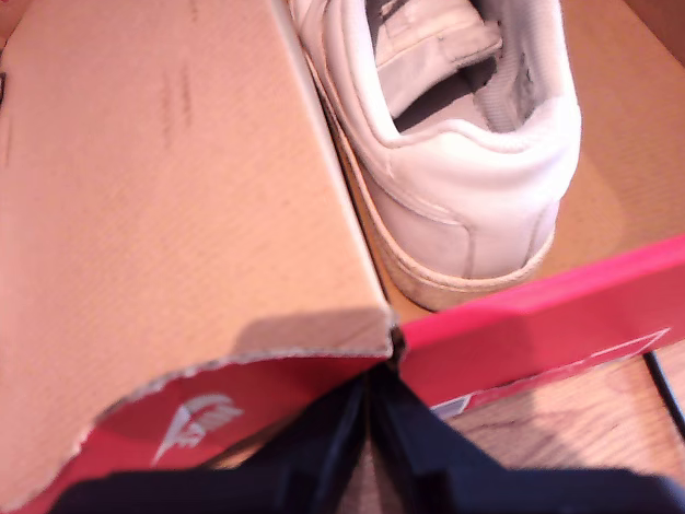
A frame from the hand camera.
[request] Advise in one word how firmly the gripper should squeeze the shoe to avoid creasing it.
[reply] Gently
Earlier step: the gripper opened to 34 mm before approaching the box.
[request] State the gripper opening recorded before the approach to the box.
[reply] 34 mm
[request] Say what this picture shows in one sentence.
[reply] A gripper is at the edge of an open red Nike shoebox with a white sneaker inside, resting on a wooden surface.
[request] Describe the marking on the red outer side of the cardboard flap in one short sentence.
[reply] It has a white Nike logo with a swoosh.
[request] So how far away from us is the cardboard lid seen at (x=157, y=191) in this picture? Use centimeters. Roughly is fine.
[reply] 15 centimeters
